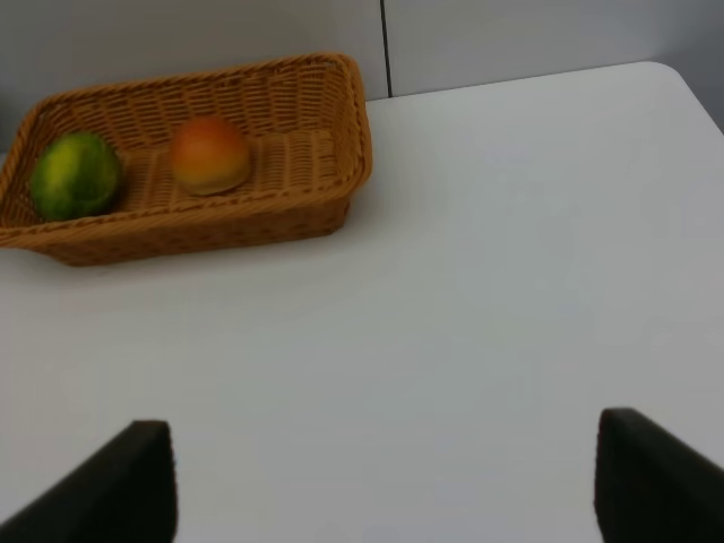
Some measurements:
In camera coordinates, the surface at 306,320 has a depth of forty-nine centimetres.
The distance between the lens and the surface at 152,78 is sixty-four centimetres.
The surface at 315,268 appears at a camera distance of fifty-two centimetres.
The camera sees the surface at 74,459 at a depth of forty-three centimetres.
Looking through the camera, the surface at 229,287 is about fifty-two centimetres away.
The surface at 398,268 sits fifty-one centimetres from the camera.
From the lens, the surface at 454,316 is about forty-seven centimetres away.
